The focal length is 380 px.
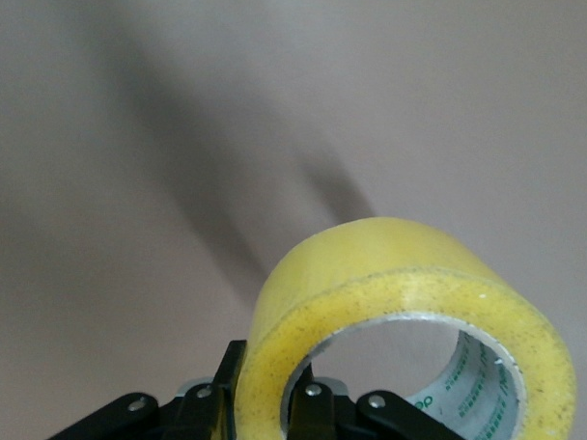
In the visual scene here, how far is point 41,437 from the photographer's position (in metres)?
0.291

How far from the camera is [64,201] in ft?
0.900

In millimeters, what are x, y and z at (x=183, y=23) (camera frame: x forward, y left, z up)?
(261, 77, 138)

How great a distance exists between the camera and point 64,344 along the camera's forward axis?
0.285 m

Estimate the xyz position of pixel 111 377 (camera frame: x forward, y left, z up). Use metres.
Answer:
(0.286, 0.141, -0.123)

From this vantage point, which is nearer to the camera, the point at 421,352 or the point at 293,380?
the point at 293,380

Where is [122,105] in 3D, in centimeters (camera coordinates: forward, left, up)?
(26.7, 12.3, 8.2)

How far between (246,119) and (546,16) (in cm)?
21.5

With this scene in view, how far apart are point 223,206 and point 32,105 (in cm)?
15.6

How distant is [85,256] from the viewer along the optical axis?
0.913ft

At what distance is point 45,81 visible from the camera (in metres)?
0.267

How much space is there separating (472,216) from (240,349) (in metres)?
0.194

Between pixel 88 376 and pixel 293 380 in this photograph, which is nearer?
pixel 293 380

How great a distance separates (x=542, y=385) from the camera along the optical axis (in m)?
0.117

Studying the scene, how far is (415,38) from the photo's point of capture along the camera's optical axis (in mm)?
256

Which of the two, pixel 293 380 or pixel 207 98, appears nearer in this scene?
pixel 293 380

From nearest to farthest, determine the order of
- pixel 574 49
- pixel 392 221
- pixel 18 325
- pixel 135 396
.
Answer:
pixel 135 396 < pixel 392 221 < pixel 574 49 < pixel 18 325

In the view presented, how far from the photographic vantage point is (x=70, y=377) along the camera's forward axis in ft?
0.942

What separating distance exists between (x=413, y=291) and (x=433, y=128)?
0.184m

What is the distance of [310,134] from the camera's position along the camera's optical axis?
264 mm

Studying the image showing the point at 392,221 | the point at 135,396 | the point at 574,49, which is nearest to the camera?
the point at 135,396

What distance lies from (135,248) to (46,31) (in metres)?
0.166

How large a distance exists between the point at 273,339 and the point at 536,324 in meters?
0.080
